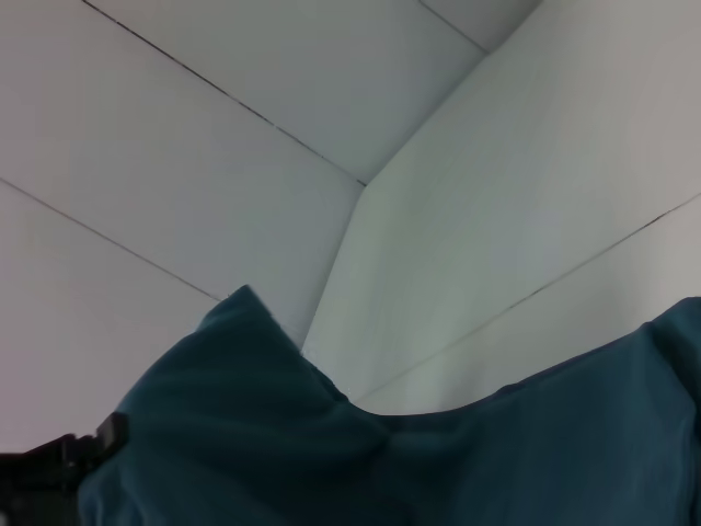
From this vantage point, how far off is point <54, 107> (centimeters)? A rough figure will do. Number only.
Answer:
111
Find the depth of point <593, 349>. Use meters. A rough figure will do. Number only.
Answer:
0.44
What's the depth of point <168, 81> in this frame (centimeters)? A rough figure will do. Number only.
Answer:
125
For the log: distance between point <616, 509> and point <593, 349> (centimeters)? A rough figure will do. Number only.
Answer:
12
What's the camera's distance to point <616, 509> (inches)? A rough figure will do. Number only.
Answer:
14
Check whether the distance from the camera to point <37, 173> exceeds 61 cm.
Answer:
yes
